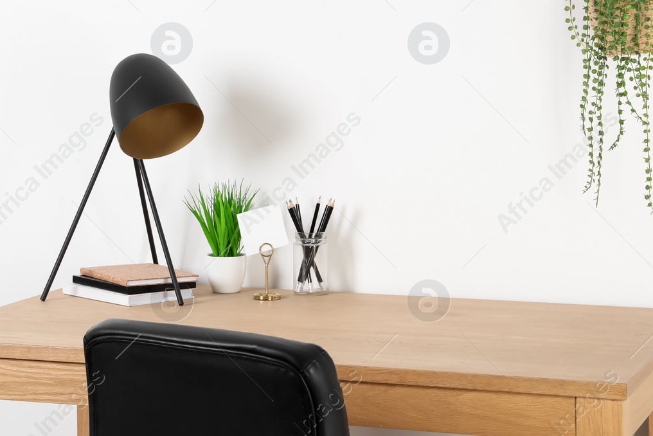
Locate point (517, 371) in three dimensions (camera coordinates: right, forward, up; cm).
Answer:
(30, 142, -24)

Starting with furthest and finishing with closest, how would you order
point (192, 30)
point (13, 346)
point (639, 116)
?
point (192, 30) → point (639, 116) → point (13, 346)

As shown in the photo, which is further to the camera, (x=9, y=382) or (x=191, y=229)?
(x=191, y=229)

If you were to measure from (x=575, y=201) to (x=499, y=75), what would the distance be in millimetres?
337

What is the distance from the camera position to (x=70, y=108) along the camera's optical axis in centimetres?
236

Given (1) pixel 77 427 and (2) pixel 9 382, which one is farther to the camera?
(1) pixel 77 427

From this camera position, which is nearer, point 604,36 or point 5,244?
point 604,36

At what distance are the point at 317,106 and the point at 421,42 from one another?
30 centimetres

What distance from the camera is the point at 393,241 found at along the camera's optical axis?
2.16m

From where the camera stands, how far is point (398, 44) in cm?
211

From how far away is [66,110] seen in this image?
7.75 ft

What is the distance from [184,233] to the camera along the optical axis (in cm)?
233

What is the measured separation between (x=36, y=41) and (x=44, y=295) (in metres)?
0.74

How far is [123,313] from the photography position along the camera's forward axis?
1.91m

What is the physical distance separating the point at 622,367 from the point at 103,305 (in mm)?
1149

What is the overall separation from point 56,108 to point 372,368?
52.2 inches

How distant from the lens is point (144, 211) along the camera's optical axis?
2171mm

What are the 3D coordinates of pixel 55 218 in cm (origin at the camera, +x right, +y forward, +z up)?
(-75, 241, 0)

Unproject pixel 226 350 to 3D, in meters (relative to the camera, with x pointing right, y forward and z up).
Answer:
(-0.14, 1.20, -0.18)

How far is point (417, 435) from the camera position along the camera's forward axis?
2202 millimetres

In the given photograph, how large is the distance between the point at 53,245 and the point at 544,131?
134 centimetres

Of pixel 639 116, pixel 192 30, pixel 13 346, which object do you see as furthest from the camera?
pixel 192 30

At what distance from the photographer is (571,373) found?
4.57ft
